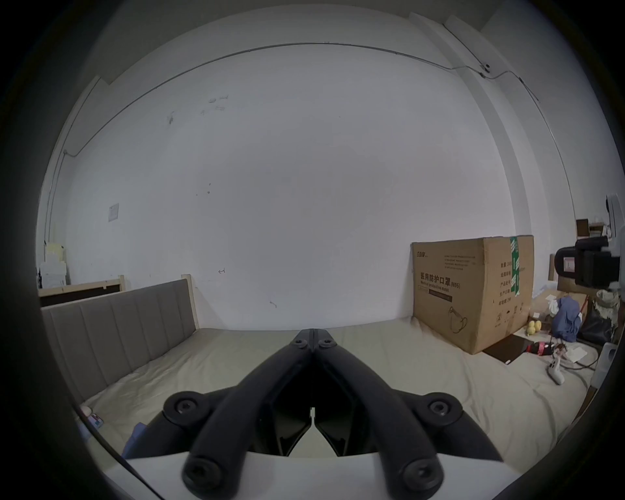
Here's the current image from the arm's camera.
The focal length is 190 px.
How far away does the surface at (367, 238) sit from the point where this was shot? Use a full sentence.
In this image, the depth of the surface at (367, 238) is roughly 111.9 centimeters.
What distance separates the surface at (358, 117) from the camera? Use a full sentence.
Seen from the camera, the surface at (358, 117) lies at a depth of 111.9 centimeters.
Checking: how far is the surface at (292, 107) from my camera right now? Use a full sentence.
Measured from the camera, the surface at (292, 107) is 112.2 centimeters away.
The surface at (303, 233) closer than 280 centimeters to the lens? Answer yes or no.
yes
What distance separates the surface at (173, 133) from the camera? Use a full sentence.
Seen from the camera, the surface at (173, 133) lies at a depth of 110.4 centimeters.
